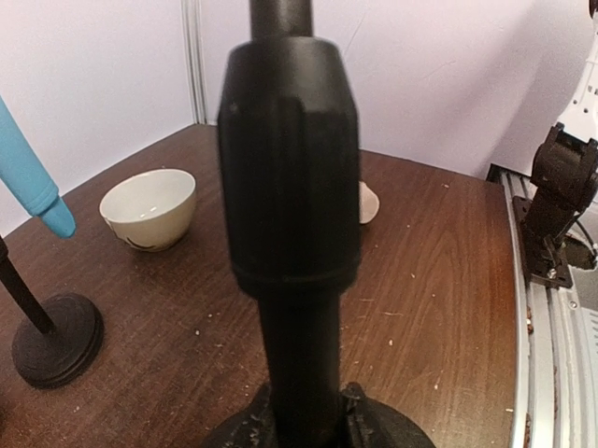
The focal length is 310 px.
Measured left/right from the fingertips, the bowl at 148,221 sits sixteen centimetres left.
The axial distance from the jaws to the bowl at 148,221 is twenty centimetres.
